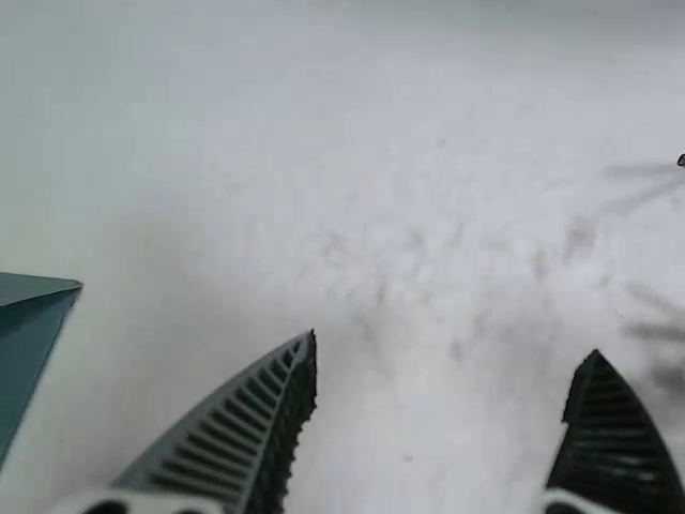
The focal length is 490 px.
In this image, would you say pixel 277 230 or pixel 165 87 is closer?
pixel 277 230

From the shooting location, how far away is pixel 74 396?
18.4 centimetres

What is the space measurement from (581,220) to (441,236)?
0.194 ft

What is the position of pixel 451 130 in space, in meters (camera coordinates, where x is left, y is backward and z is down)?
(-0.055, -0.227, -0.057)

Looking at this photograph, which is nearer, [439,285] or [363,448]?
[363,448]

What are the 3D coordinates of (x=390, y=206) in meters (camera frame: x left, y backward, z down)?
(-0.025, -0.213, -0.020)

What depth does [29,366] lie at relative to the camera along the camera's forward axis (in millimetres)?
184

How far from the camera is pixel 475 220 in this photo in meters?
0.208

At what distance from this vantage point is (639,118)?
22.4 centimetres

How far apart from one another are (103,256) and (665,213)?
0.782 ft

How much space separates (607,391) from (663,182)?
6.08 inches

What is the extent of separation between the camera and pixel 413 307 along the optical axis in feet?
0.631

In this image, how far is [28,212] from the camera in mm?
220

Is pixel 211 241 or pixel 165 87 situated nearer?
pixel 211 241

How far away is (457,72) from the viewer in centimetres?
24.0

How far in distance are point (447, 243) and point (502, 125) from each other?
6.7 centimetres

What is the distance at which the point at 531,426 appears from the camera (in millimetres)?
174

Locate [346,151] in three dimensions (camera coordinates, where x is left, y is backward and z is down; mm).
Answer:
(-6, -225, -46)

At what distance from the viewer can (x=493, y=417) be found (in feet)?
0.575

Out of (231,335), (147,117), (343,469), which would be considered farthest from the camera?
(147,117)

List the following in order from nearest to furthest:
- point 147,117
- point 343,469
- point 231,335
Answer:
point 343,469
point 231,335
point 147,117

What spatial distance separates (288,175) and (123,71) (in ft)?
0.357

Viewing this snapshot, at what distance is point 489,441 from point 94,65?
0.839ft
